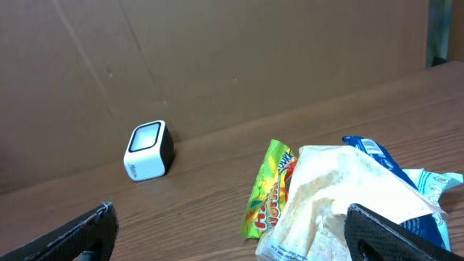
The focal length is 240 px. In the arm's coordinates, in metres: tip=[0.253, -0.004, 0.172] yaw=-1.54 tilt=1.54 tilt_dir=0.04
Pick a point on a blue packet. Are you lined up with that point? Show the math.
Blue packet: at (421, 225)
Where the gripper would land if lowered vertically: below the picture
Gap right in the picture ≈ 0.123 m
Gap up in the picture ≈ 0.064 m
Picture right, in the arm's axes = (cos(yaw), sin(yaw)) = (cos(-1.54), sin(-1.54)) = (0.031, -1.000)
Picture up, in the arm's axes = (-sin(yaw), cos(yaw)) = (1.000, 0.031)
Move = gap right · picture right + gap up · picture up = 0.123 · (0.031, -1.000) + 0.064 · (1.000, 0.031) = (0.068, -0.121) m
Target = tip + move = (0.253, -0.004) + (0.068, -0.121) = (0.321, -0.125) m
Length of the move = √(0.068² + (-0.121)²) = 0.139 m
Lined up (within 0.02 m)? 0.139 ≥ 0.02, so no
